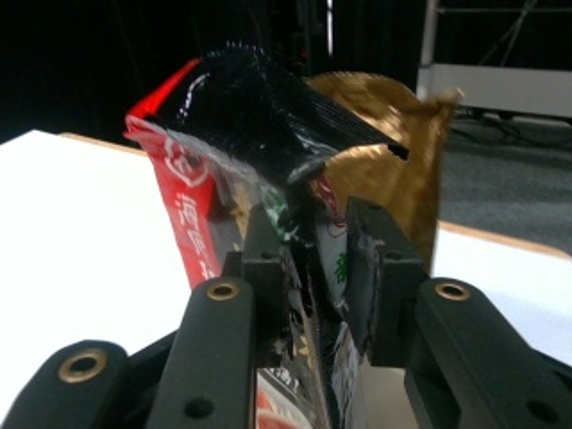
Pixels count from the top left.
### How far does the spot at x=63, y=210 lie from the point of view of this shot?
45.6 centimetres

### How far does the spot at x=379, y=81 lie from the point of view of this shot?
16.2 centimetres

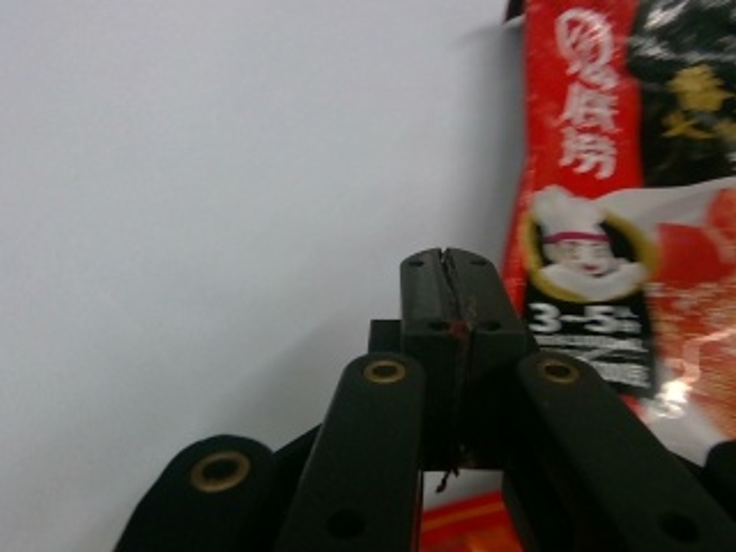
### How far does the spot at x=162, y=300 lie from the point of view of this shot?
16.4 centimetres

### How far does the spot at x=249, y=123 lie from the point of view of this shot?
19.8 centimetres

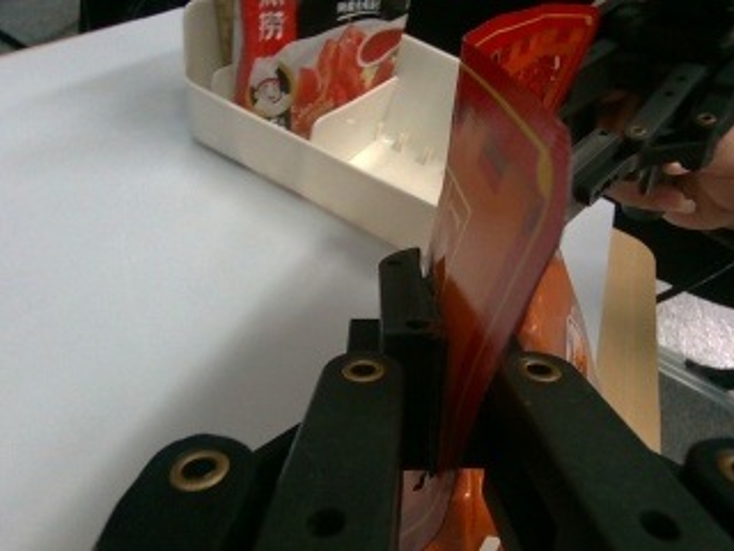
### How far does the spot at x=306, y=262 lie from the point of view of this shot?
31.9 centimetres

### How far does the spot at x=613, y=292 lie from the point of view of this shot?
40.5 centimetres

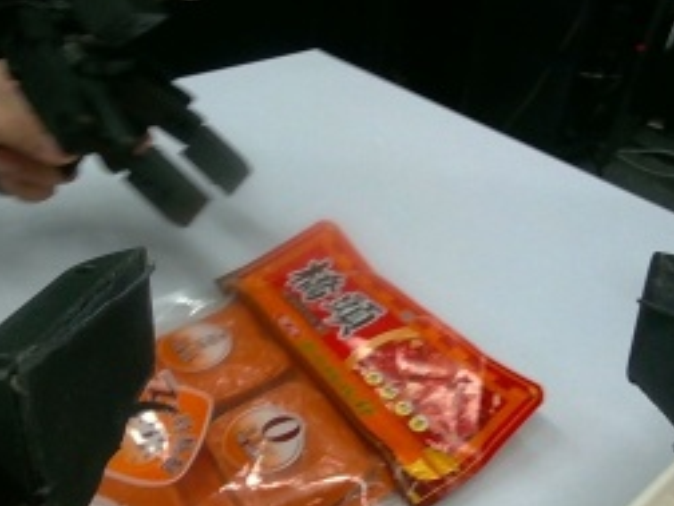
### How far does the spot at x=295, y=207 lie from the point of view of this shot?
45.0 centimetres

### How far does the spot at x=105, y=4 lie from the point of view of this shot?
28.0 centimetres

